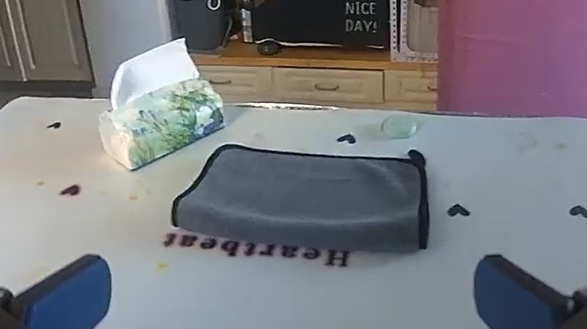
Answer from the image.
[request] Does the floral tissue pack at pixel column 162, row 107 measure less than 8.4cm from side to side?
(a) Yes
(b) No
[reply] (b) No
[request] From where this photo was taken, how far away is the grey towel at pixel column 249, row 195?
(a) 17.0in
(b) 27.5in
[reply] (b) 27.5in
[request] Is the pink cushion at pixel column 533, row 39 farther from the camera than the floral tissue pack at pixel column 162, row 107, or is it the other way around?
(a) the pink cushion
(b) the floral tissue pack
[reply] (a) the pink cushion
